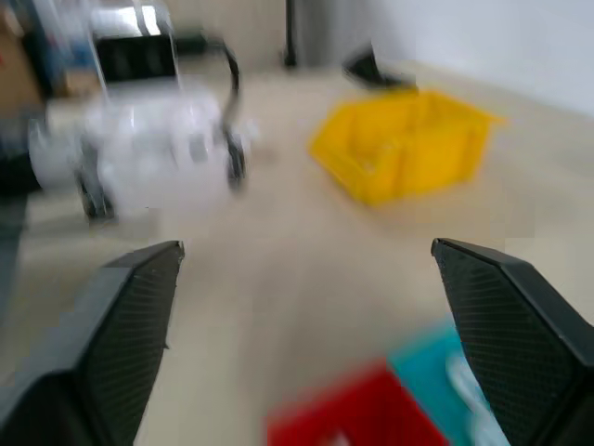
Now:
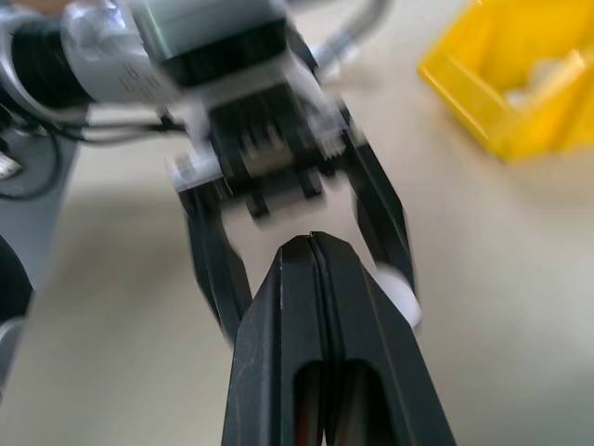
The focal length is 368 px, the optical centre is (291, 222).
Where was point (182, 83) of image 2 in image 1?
moved
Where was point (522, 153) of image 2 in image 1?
[376, 200]
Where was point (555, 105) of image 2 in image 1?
[389, 169]
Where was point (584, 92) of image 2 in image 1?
[404, 161]
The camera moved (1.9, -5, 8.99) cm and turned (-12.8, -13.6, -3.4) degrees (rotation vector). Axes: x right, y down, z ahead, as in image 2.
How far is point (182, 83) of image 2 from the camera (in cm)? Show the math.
Match in image 1: it moved, so can't triangulate
Estimated depth ≈ 11.3 cm
